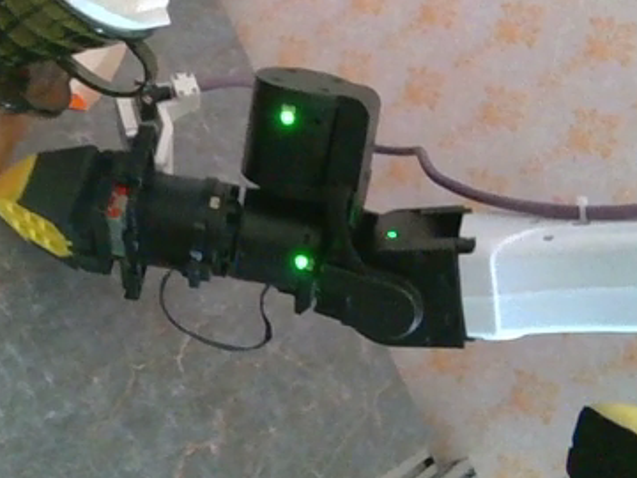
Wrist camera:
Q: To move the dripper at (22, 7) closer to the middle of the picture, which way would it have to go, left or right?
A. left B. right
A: B. right
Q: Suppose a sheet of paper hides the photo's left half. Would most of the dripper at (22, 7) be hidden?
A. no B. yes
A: B. yes
